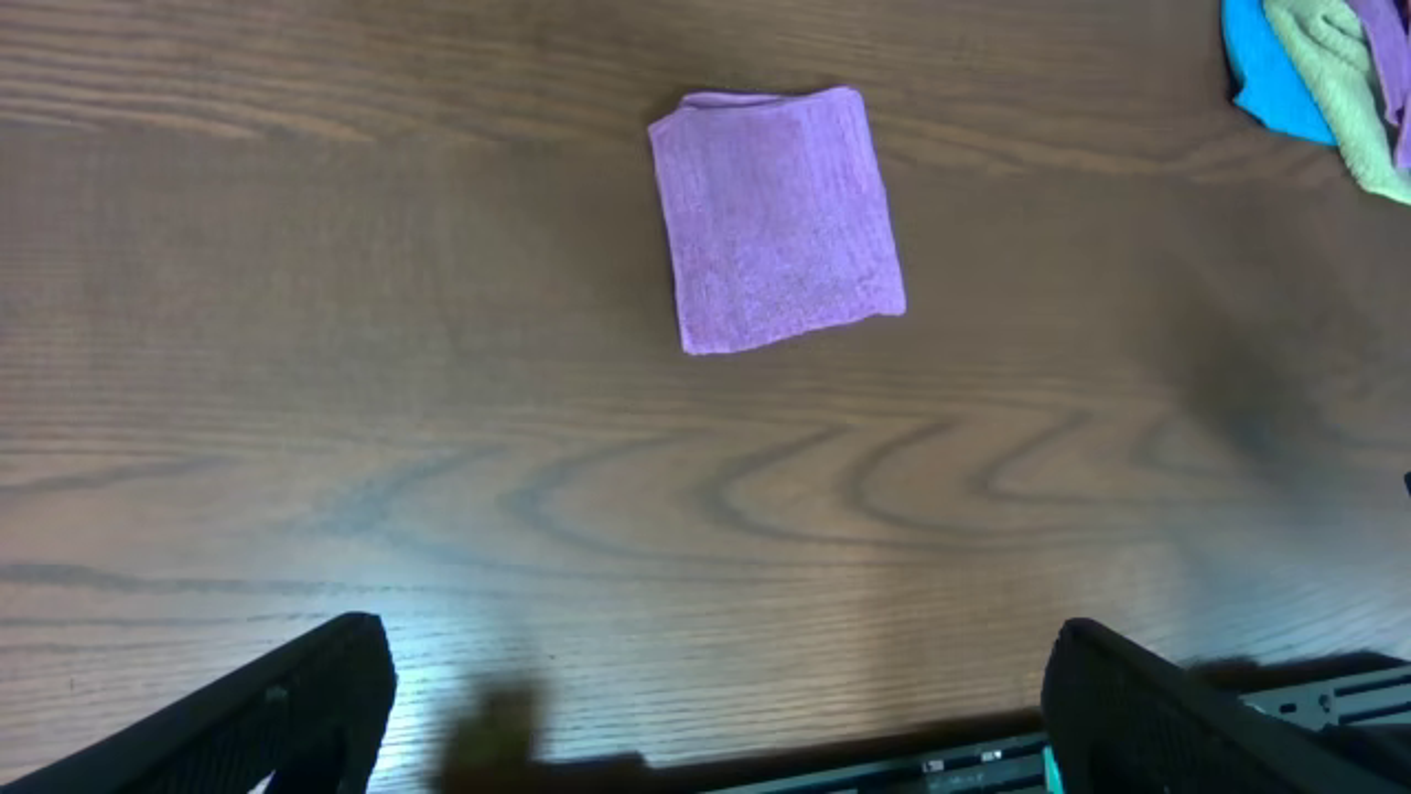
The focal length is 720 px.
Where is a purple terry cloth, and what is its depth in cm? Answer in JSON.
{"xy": [785, 265], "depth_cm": 45.0}
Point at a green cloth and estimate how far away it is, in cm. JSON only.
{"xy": [1330, 56], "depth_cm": 57.8}
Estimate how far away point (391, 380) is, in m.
0.409
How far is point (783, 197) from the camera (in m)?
0.456
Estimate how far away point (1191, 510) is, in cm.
53.2
